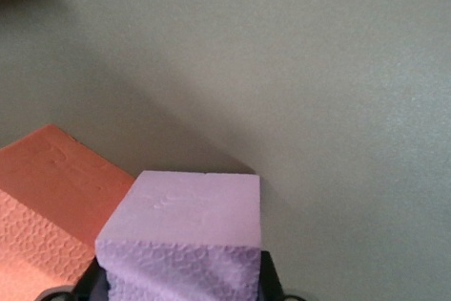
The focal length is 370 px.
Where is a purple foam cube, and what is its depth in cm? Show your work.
Position in the image: (178, 246)
Edges: (105, 268), (258, 268)
Apparent size = 258 - 105 = 153 px
True size ≈ 5.4 cm
Distance = focal length · true size / apparent size = 370 · 5.4 / 153 = 13.1 cm
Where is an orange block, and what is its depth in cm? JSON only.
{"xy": [30, 206], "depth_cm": 14.4}
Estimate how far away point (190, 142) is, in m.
0.187
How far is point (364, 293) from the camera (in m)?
0.198
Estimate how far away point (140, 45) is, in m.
0.176
